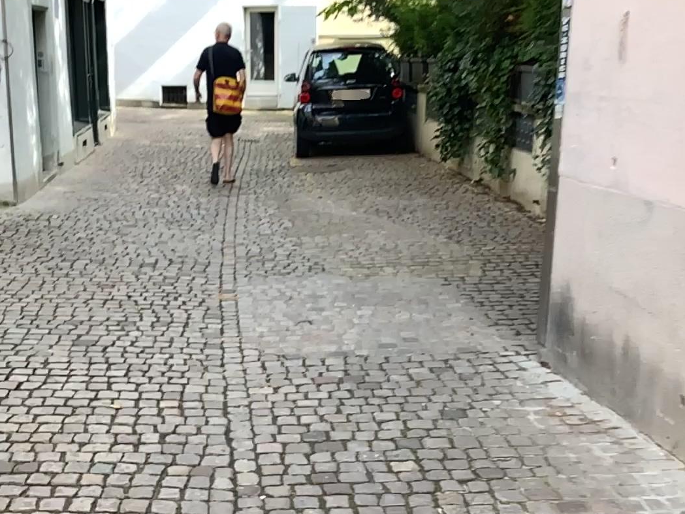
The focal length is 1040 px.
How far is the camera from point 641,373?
13.4 ft

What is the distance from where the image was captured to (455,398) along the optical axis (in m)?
4.52

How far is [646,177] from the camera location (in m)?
4.02

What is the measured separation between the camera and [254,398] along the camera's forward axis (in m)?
4.48

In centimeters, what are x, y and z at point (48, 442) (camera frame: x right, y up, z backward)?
(-111, -70, -385)

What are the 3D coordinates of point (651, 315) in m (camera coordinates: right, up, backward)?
(1.14, -0.22, -3.99)

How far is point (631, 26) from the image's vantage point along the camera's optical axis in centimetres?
414

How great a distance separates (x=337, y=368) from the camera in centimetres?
494

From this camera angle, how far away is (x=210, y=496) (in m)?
3.47

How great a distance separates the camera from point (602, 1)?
4383 mm

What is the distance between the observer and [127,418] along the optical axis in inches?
164
